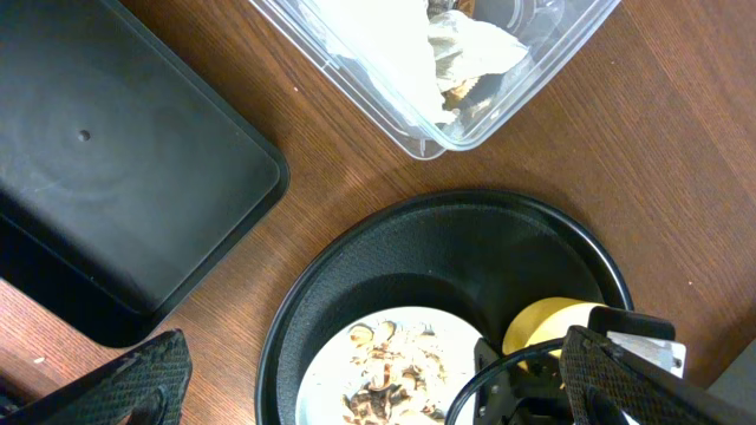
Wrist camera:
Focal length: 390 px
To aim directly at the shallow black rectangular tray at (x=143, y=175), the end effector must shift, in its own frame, down.
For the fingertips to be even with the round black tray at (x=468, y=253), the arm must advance 23 cm.
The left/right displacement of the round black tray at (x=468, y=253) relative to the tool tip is 8 cm right.
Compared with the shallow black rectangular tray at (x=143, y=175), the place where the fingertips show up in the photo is lower.
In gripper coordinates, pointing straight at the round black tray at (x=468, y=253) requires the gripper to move down.
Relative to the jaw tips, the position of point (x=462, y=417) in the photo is lower.
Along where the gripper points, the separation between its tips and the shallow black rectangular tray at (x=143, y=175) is 20 cm.
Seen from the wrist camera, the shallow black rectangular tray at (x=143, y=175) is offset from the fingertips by 18 cm left.
